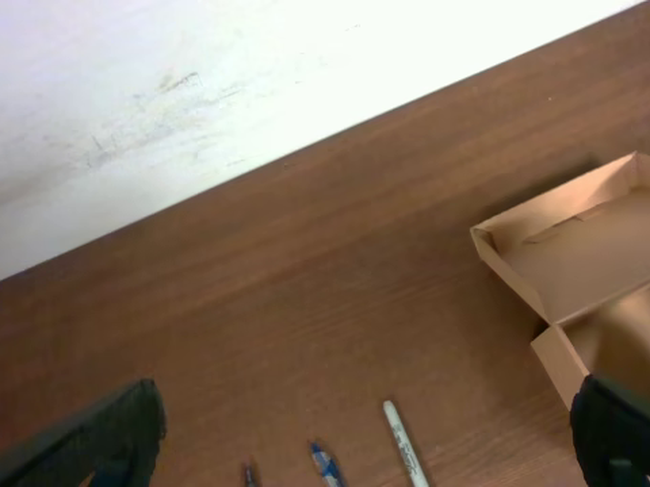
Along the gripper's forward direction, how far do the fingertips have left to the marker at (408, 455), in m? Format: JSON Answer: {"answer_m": 0.220}
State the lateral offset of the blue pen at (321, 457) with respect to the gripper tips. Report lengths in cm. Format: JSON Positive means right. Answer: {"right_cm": -5.0}
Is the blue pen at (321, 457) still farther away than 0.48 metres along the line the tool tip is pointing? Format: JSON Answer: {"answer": false}
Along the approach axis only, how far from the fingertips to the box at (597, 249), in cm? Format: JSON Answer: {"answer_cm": 29.6}
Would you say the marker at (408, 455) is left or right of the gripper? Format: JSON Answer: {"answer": "right"}
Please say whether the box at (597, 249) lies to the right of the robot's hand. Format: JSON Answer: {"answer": true}
